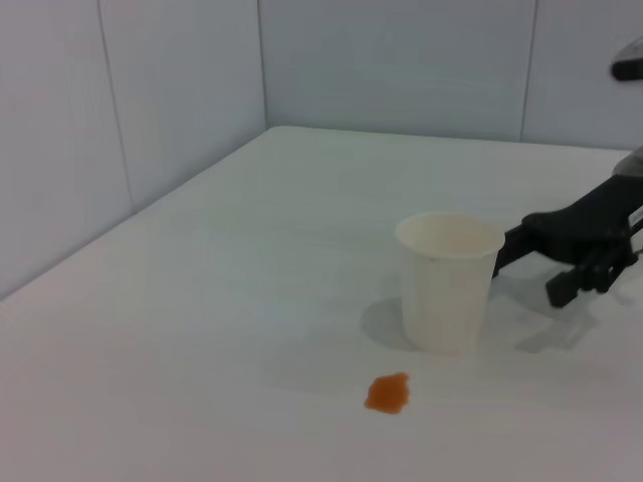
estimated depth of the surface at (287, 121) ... 97 centimeters.
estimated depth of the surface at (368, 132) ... 94 centimeters.
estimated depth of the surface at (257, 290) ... 51 centimeters.
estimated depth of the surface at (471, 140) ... 90 centimeters.
